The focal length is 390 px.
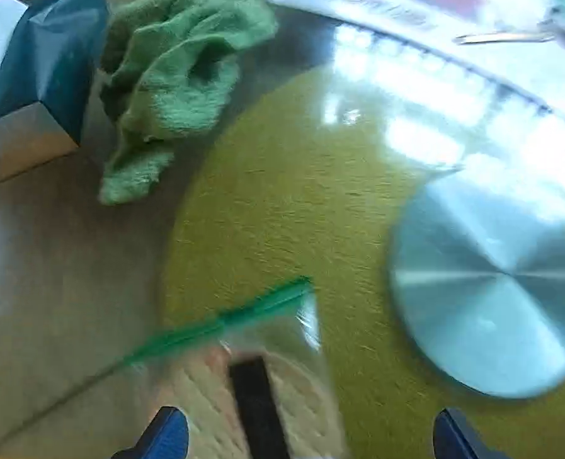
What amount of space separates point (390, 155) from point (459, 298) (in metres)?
0.082

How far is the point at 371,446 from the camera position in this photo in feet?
0.460

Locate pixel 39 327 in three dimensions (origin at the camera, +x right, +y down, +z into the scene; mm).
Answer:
(-122, 42, 162)

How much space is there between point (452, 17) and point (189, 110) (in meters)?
0.218

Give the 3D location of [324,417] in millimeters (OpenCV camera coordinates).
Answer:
(14, 66, 125)

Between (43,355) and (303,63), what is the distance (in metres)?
0.217

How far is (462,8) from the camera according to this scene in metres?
0.263

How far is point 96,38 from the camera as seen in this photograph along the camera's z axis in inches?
8.23

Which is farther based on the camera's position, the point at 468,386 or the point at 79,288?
the point at 79,288

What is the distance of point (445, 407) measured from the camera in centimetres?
14.6

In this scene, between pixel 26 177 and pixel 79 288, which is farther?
pixel 26 177

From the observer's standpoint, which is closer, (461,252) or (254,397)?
(254,397)

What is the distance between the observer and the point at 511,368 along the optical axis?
0.494 ft

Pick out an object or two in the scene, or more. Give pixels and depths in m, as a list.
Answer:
- cracker pack (252, 430): 0.122 m

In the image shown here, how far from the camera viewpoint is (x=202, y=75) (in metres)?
0.196

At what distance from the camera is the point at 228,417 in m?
0.124

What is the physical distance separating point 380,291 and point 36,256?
17.6 cm

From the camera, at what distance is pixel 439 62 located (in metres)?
0.231
